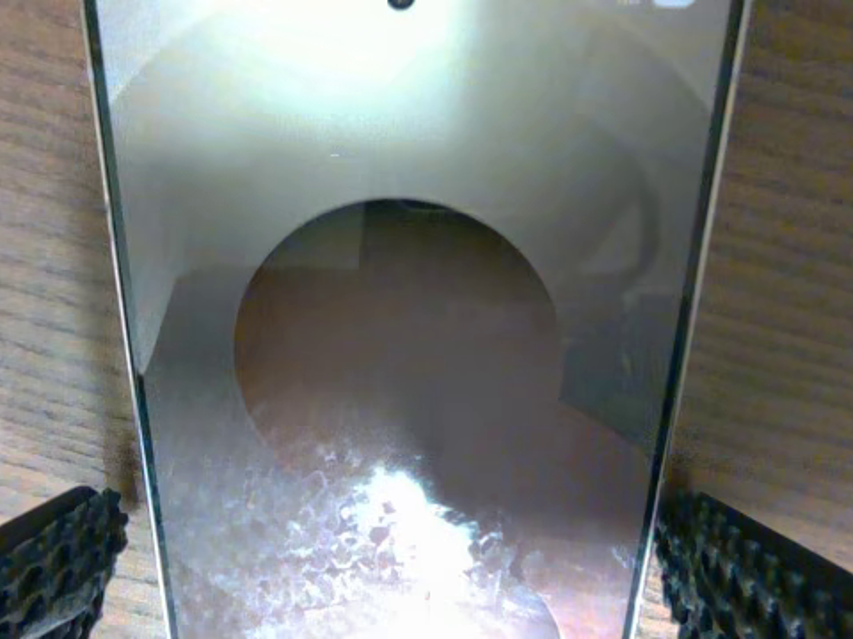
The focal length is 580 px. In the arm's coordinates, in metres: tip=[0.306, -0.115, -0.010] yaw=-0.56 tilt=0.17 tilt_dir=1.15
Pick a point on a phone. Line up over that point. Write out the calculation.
Phone: at (413, 171)
Spot straight below the gripper: (386, 524)
Offset right in the image: about 0.004 m
Offset up in the image: about 0.057 m
Image right, in the arm's axes = (cos(yaw), sin(yaw)) = (cos(-0.56), sin(-0.56)) = (0.847, -0.531)
Image up, in the arm's axes = (-sin(yaw), cos(yaw)) = (0.531, 0.847)
Move = offset right * image right + offset up * image up = 0.004 * (0.847, -0.531) + 0.057 * (0.531, 0.847) = (0.034, 0.046) m
New position = tip + move = (0.306, -0.115) + (0.034, 0.046) = (0.340, -0.069) m
Length of the move = sqrt(0.034^2 + 0.046^2) = 0.057 m
Lined up before moving (within 0.02 m)? 0.057 >= 0.02, so no
